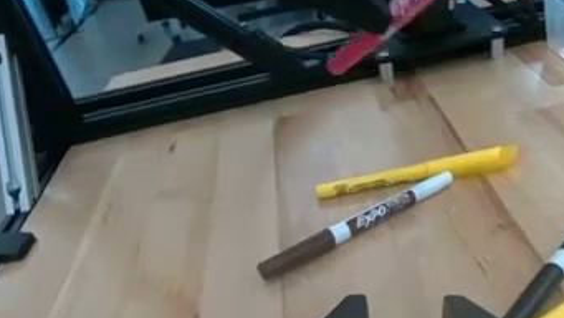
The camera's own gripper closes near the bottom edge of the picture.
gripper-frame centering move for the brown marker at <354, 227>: 1.3 cm left, 5.7 cm down
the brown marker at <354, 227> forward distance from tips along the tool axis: 20.2 cm
